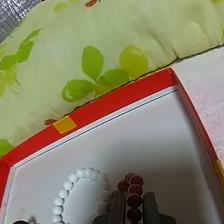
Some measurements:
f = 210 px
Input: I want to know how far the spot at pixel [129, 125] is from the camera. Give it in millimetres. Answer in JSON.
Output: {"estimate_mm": 216}
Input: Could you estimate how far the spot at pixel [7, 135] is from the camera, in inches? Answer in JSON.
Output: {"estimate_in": 12}
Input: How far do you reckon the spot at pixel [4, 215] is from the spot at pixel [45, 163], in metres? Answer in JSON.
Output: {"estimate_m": 0.10}
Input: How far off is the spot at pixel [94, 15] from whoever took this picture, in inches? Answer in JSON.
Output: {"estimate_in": 10}
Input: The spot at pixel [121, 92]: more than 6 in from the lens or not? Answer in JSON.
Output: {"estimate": true}
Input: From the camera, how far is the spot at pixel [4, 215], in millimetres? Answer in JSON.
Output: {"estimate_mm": 231}
